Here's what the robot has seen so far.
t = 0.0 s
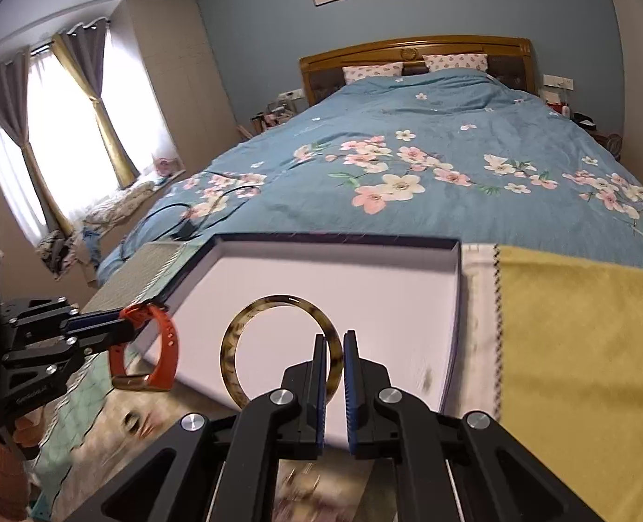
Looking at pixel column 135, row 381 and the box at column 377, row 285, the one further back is the box at column 377, row 285.
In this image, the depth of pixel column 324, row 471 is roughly 142 mm.
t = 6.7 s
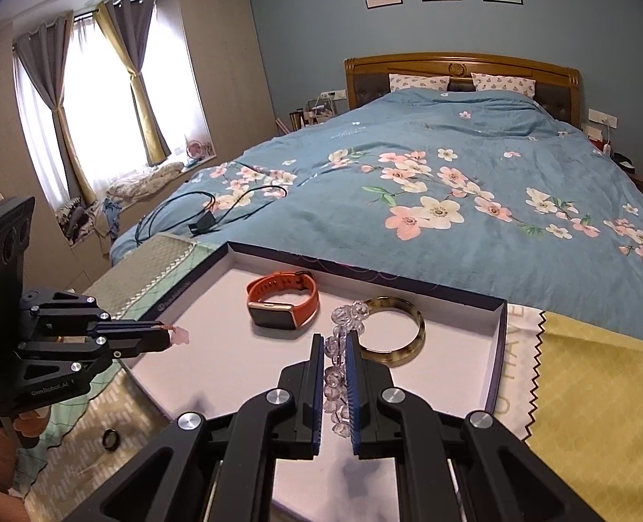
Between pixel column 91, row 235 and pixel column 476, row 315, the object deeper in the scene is pixel column 91, row 235.
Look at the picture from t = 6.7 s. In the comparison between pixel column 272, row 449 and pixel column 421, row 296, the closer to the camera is pixel column 272, row 449.
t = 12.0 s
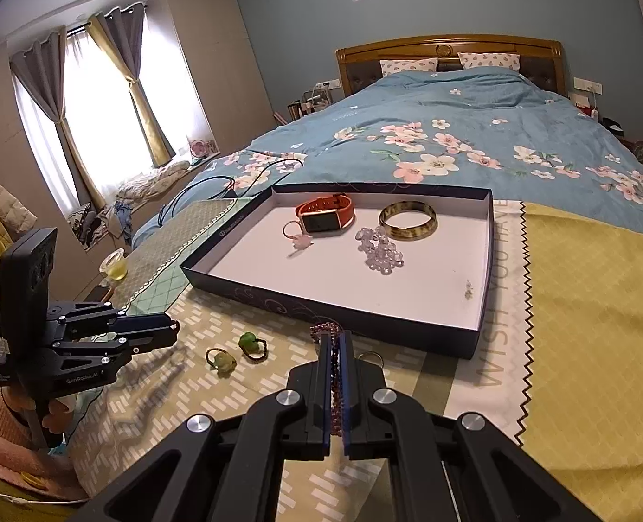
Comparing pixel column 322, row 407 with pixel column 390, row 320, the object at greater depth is pixel column 390, row 320.
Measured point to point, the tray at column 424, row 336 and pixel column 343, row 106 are 1628 mm apart.
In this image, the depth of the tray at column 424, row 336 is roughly 167 mm.
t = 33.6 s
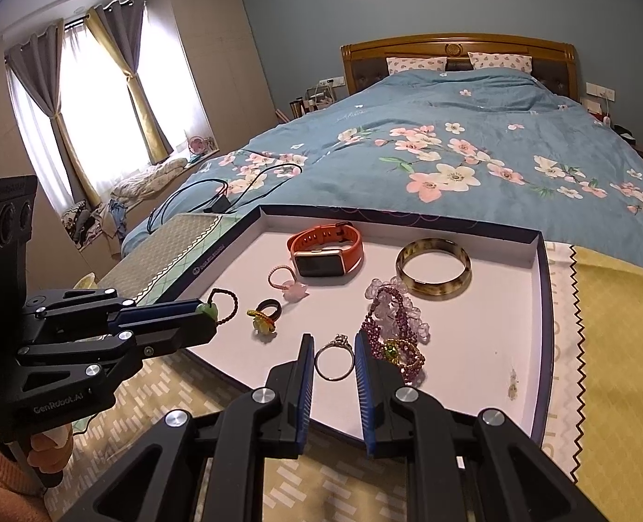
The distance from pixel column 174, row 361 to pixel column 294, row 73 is 2820 mm.
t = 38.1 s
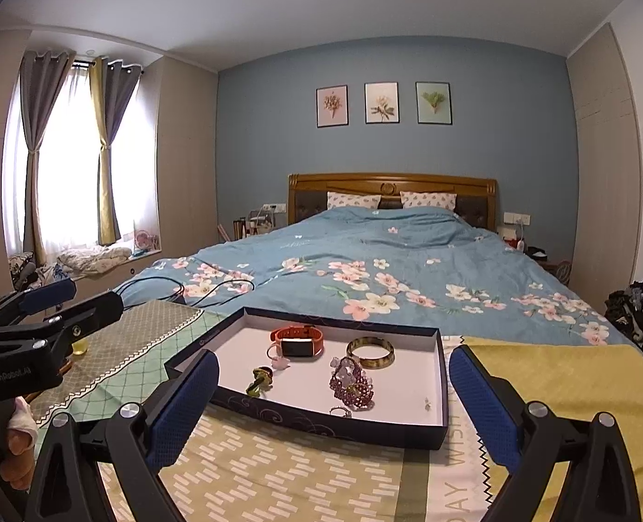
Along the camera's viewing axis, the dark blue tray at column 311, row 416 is 220 mm out.
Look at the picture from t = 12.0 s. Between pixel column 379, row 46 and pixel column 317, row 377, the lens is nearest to pixel column 317, row 377.
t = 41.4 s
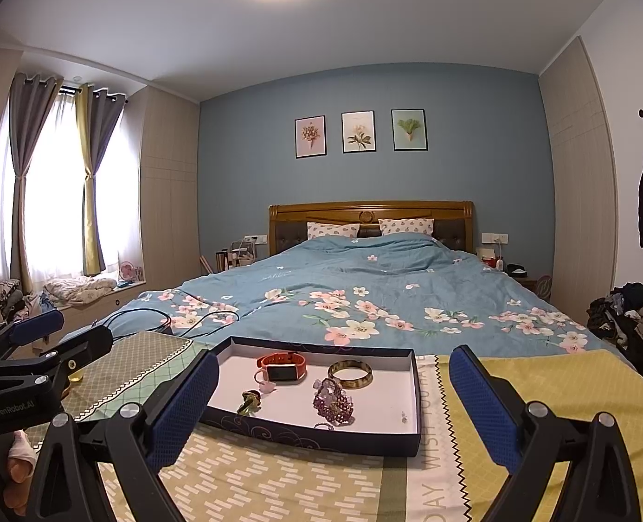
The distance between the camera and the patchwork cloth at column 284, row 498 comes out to 175 mm.
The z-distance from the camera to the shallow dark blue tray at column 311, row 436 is 235 mm.
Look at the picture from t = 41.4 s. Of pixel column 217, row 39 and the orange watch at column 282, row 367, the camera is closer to the orange watch at column 282, row 367.
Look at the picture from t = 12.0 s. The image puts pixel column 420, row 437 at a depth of 58 mm.
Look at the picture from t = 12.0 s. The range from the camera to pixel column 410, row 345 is 180 mm.
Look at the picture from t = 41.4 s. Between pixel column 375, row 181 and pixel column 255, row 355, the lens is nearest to pixel column 255, row 355.
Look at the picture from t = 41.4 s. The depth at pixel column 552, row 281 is 1994 mm.
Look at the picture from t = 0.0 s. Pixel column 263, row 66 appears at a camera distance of 2160 mm.
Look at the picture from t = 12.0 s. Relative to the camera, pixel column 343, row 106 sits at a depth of 1488 mm.
